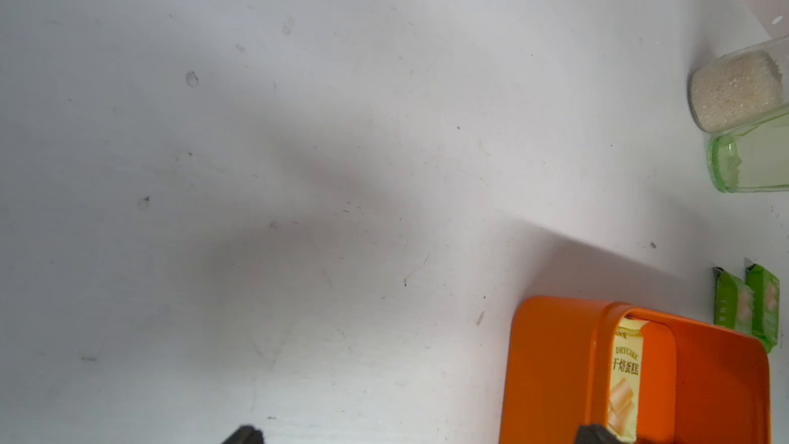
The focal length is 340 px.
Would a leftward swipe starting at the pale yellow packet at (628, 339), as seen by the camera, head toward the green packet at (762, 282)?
No.

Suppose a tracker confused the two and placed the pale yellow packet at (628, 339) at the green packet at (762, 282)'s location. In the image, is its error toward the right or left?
Right.

